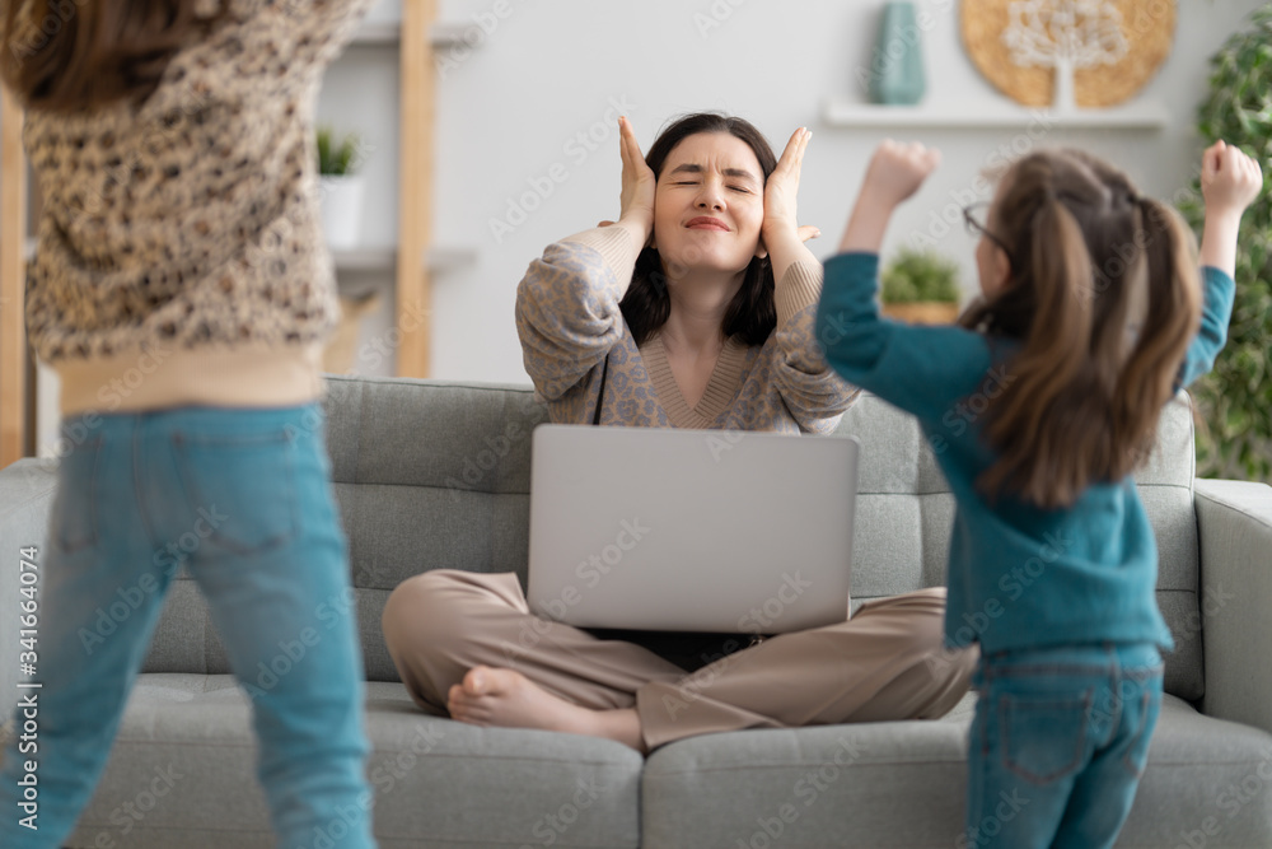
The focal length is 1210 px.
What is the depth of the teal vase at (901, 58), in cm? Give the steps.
Edges: (897, 0), (897, 105)
Actual size ≈ 25.9 cm
Apparent size = 105 − 0 = 105 px
Depth = focal length × actual size ÷ apparent size = 1210 × 25.9 ÷ 105 = 298.5 cm
